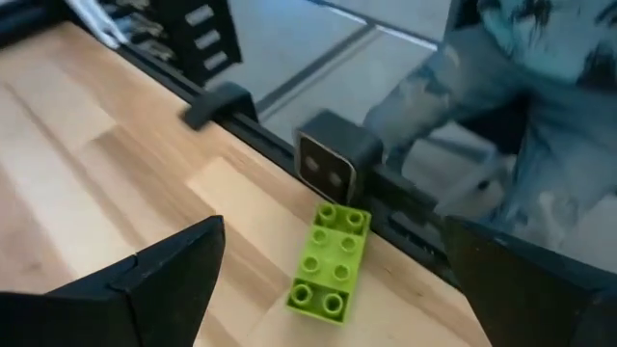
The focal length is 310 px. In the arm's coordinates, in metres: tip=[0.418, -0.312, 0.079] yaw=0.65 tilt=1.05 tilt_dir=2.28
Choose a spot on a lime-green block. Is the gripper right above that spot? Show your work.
Lime-green block: pixel (329, 259)
Going straight down, the gripper lands at: (344, 288)
Gap right in the image ≈ -0.007 m
Gap up in the image ≈ 0.015 m
Image right, in the arm's axes = (cos(yaw), sin(yaw)) = (cos(0.65), sin(0.65)) = (0.796, 0.605)
Image up, in the arm's axes = (-sin(yaw), cos(yaw)) = (-0.605, 0.796)
Move = gap right · image right + gap up · image up = -0.007 · (0.796, 0.605) + 0.015 · (-0.605, 0.796) = (-0.015, 0.008) m
Target = tip + move = (0.418, -0.312) + (-0.015, 0.008) = (0.403, -0.304) m
Length of the move = √((-0.015)² + 0.008²) = 0.017 m
Lined up (within 0.02 m)? 0.017 < 0.02, so yes
